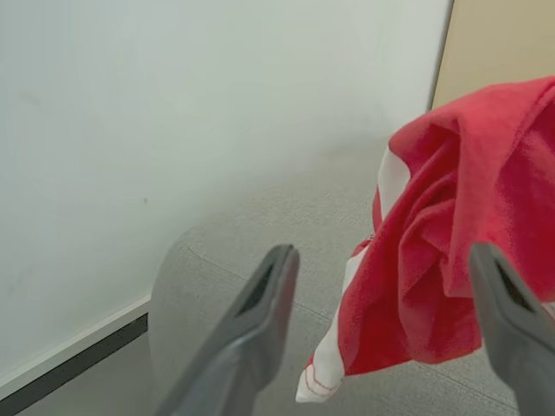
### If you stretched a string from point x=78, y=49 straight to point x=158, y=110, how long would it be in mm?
About 147 mm

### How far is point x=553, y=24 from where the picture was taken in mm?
About 1134 mm

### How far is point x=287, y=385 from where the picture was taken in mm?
About 423 mm

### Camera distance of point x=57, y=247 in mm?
About 667 mm

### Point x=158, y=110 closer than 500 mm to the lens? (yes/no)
No

